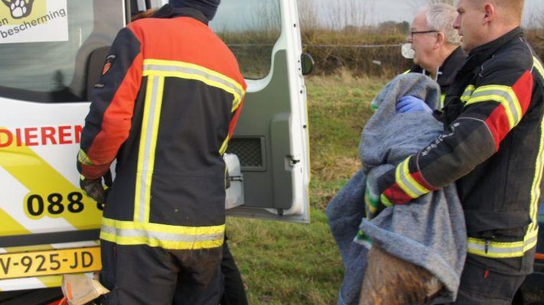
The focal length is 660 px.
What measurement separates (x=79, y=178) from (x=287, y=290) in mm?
2003

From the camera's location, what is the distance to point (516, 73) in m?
2.16

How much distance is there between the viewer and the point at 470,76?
7.74 feet

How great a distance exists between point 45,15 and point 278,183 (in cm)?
145

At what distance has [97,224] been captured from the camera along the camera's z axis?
10.1 feet

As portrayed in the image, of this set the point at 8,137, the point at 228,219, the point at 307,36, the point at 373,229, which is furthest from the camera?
the point at 307,36

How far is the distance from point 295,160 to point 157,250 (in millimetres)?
1139

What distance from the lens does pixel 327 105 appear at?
11203 millimetres

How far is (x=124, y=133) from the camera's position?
246 centimetres

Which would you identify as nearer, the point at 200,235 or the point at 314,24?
the point at 200,235

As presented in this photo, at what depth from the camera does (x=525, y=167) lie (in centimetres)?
225

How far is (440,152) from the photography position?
217cm

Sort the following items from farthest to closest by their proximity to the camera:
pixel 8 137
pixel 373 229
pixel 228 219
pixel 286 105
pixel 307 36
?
pixel 307 36
pixel 228 219
pixel 286 105
pixel 8 137
pixel 373 229

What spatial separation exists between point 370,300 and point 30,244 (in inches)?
62.5

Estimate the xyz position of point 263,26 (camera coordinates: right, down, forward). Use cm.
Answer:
(-5, -71, 371)

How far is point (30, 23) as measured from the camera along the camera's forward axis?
2943 millimetres

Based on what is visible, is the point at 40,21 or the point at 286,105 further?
the point at 286,105

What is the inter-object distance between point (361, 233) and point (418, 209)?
312 millimetres

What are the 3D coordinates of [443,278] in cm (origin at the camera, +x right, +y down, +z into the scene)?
(58, 42, 221)

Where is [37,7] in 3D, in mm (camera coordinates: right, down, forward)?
(-1043, -648, 2946)

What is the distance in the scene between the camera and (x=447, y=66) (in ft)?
10.7

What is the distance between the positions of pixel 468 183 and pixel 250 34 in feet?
6.18

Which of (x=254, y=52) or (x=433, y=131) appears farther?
(x=254, y=52)
